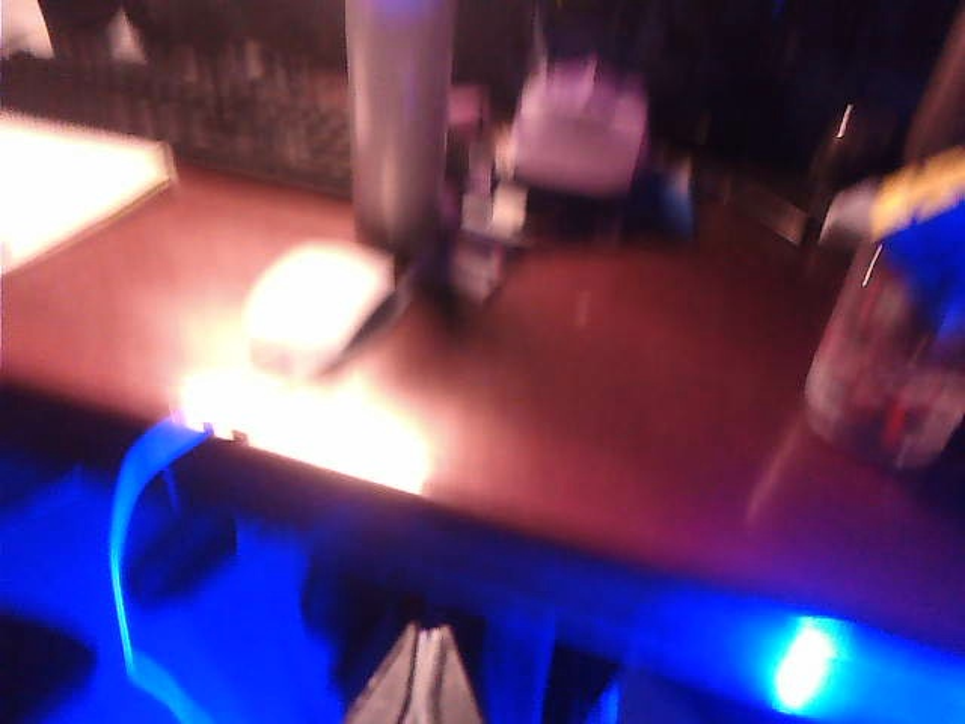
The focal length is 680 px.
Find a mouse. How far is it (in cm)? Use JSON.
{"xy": [312, 303], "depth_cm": 39.3}
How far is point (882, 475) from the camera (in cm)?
33.7
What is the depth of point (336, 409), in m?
0.340
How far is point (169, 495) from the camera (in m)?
0.342
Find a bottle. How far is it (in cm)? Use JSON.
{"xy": [397, 122], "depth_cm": 44.2}
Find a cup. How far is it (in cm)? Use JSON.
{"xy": [890, 362], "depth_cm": 31.6}
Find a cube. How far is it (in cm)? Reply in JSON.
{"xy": [926, 225], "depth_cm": 29.7}
